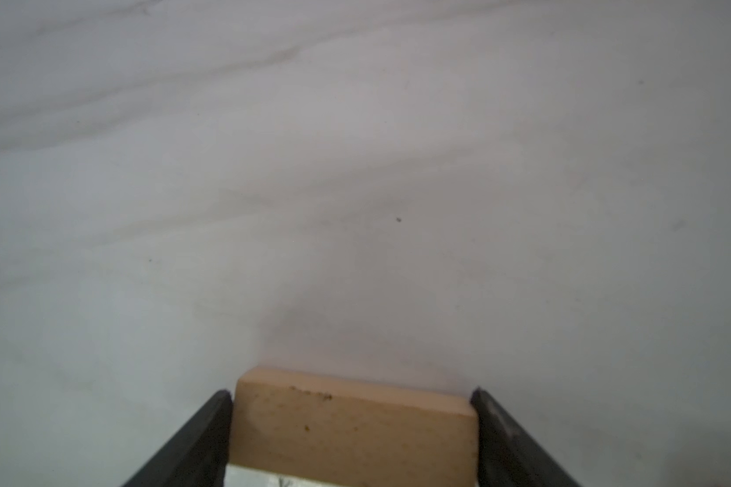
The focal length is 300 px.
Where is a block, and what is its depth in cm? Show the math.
Position in the image: (386, 439)
Edge pixels: (233, 415), (477, 454)
Size in pixels = sqrt((477 - 233)^2 + (454 - 415)^2) = 247 px
Physical size: about 7.3 cm
Distance from the camera = focal length * physical size / size in pixels = 300 * 7.3 / 247 = 8.9 cm
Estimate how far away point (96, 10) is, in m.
0.120
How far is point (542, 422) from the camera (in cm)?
9.7
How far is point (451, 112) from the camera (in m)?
0.104
